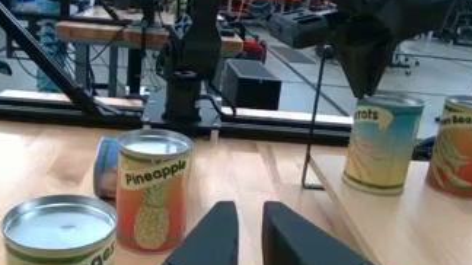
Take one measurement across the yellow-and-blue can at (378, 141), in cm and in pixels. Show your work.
True size ≈ 6.4 cm
Endpoints: (350, 135), (413, 149)
Apparent size = √((413 − 350)² + (149 − 135)²) = 65 px
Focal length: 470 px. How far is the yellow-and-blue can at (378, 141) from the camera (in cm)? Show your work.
Distance from the camera = focal length × true size ÷ apparent size = 470 × 6.4 ÷ 65 = 46.3 cm
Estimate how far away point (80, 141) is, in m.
0.690
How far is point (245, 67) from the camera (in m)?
2.561
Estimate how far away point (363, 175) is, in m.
0.494
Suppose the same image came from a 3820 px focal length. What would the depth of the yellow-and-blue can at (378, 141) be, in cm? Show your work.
Distance from the camera = focal length × true size ÷ apparent size = 3820 × 6.4 ÷ 65 = 376.1 cm
